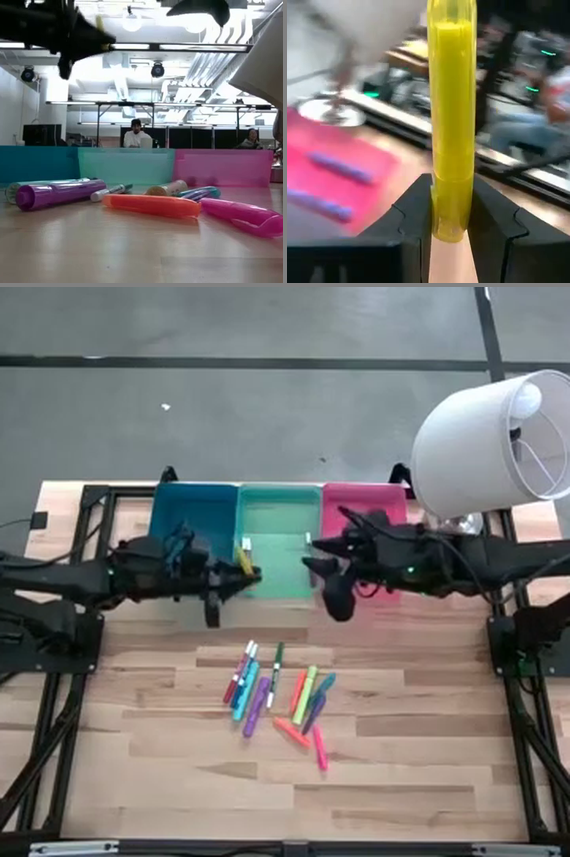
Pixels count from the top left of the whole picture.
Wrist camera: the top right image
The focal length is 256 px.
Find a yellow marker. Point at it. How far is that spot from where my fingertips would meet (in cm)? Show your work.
Where the fingertips would meet: at (452, 188), depth ≈ 11.0 cm
Yellow marker: at (450, 118), depth ≈ 7.0 cm
Forward = object depth - fingertip depth = 7.0 - 11.0 = -4.0 cm
Right of the fingertips ≈ -0.4 cm
Down from the fingertips ≈ -2.6 cm
Total distance = √(forward² + right² + down²) = √((-4.0)² + (-0.4)² + (-2.6)²) = 4.8 cm
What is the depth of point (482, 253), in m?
0.077
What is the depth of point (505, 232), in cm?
6.2
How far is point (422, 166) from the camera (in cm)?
58.3
